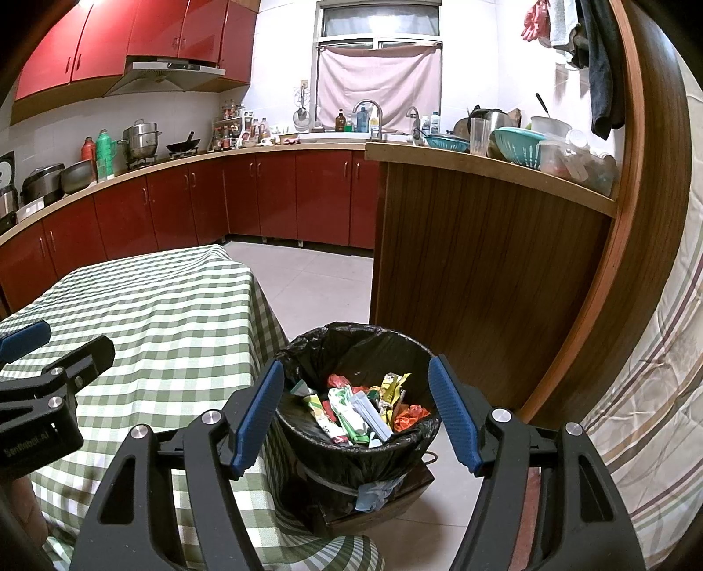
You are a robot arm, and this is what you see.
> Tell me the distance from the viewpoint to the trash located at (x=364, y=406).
approx. 318 millimetres
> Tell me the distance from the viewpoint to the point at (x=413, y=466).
approx. 255 millimetres
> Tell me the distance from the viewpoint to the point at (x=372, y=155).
approx. 479 millimetres
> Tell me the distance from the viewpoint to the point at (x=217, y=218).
approx. 1846 millimetres
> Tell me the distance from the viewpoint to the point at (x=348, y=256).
approx. 1883 millimetres
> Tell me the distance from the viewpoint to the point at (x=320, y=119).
approx. 1952 millimetres
